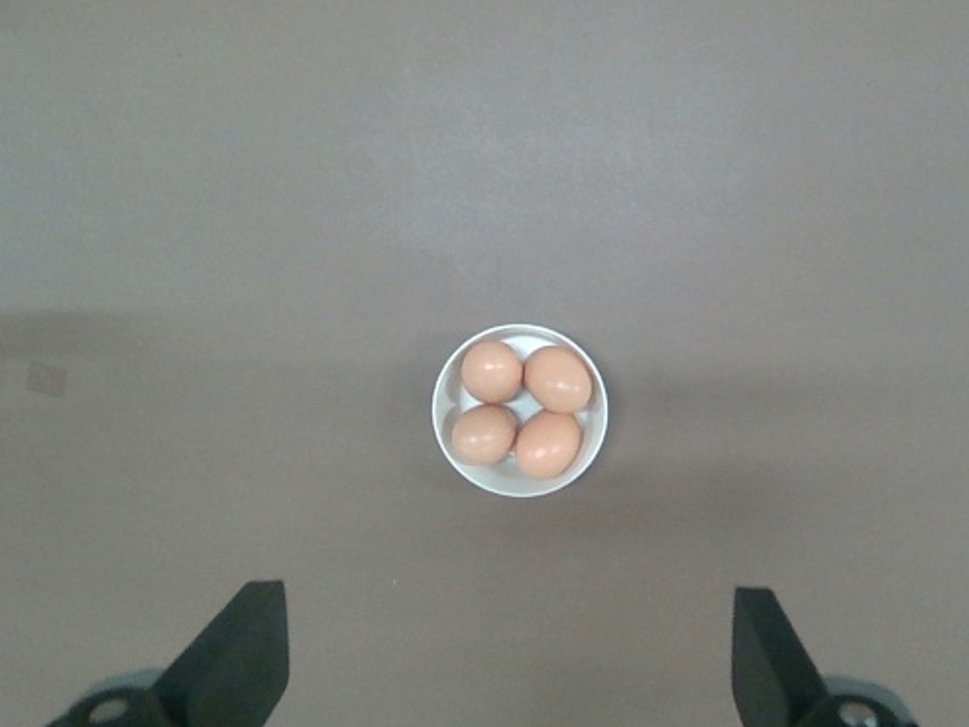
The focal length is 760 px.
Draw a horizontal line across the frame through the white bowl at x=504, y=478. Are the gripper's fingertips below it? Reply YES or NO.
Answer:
YES.
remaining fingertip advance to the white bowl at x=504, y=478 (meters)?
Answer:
Something like 0.37 meters.
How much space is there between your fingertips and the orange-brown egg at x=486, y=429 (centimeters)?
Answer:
The orange-brown egg at x=486, y=429 is 36 centimeters away.
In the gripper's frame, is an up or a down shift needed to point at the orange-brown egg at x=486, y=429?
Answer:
Shift down.
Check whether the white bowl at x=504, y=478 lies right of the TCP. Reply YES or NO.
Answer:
NO
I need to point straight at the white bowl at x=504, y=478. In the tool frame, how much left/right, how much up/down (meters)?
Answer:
The gripper should go 0.03 meters to the left and 0.09 meters down.
